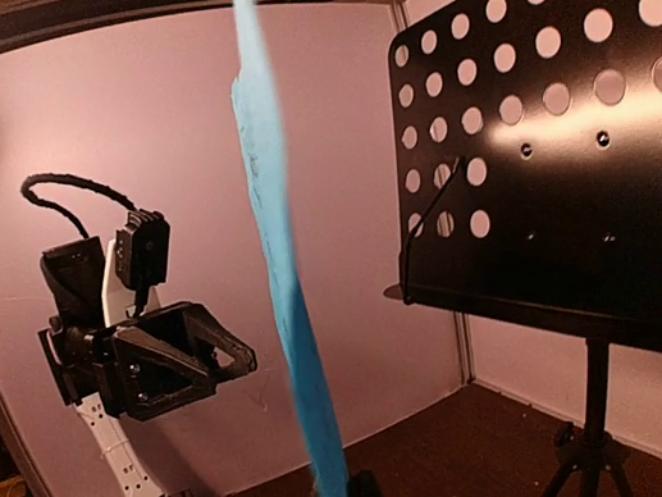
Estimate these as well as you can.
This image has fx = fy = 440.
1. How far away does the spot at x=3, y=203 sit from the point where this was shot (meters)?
0.608
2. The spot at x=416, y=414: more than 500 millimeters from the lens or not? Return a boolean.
true
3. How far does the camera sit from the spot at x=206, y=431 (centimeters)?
79.1
